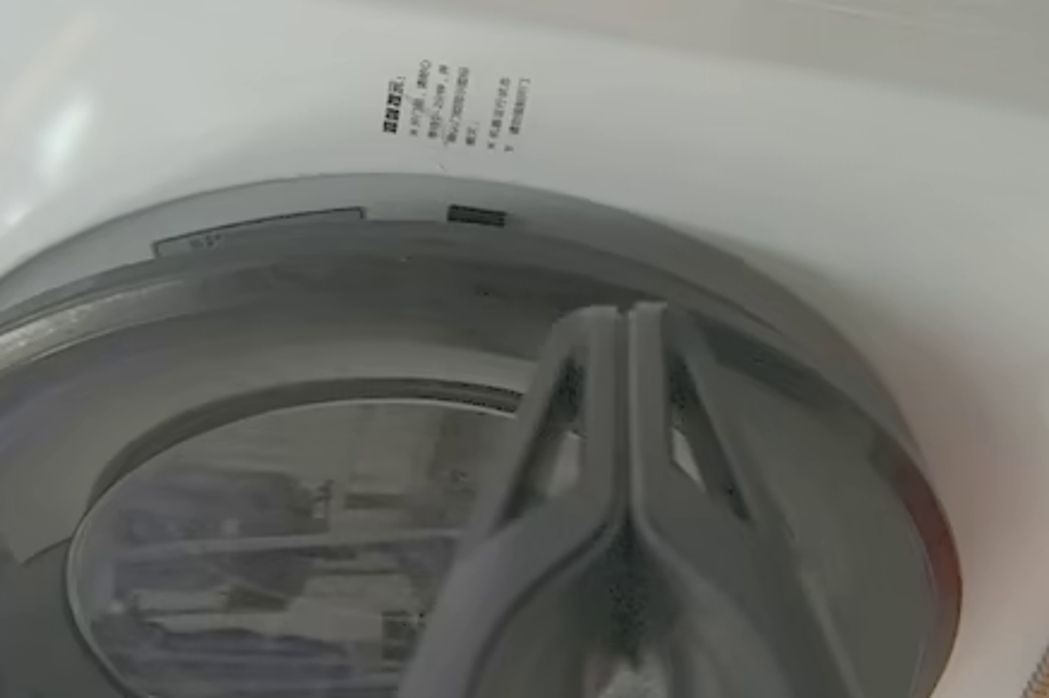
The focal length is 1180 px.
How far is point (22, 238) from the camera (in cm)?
43.4
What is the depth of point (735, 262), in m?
0.445
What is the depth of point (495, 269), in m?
0.394
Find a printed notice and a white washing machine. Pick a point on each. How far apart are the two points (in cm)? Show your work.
Printed notice: pixel (457, 101), depth ≈ 40.3 cm
White washing machine: pixel (116, 17), depth ≈ 38.1 cm
Difference in the image plane ≈ 11.1 cm
Depth difference = 40.3 − 38.1 = 2.2 cm
Straight-line distance = √(difference in the image plane² + depth difference²) = √(11.1² + 2.2²) = 11.3 cm
